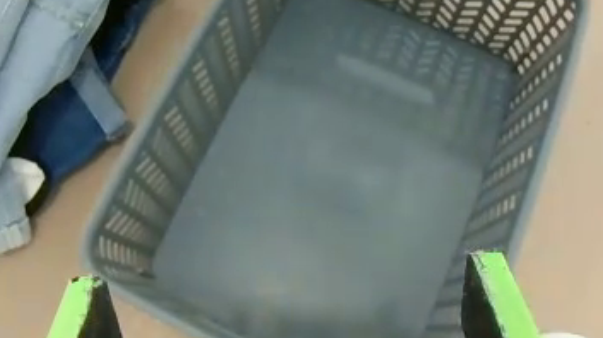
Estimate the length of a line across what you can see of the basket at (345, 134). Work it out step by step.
Physical span: about 21.7 cm
Opposite edges: (177, 72), (524, 215)
Span in the image = sqrt((524 - 177)^2 + (215 - 72)^2) = 375 px
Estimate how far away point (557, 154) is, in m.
0.47
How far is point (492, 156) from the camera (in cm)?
46.7
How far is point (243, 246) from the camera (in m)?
0.44
